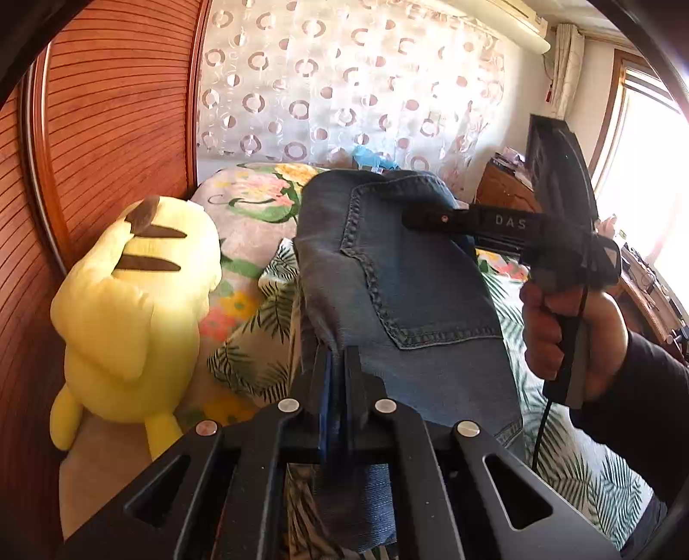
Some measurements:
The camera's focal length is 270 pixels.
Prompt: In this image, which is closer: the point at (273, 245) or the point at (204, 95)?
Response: point at (273, 245)

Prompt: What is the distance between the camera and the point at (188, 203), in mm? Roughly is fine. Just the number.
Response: 384

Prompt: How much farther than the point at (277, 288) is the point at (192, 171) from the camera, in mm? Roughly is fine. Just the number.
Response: 321

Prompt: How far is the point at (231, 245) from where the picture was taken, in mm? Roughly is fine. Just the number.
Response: 577

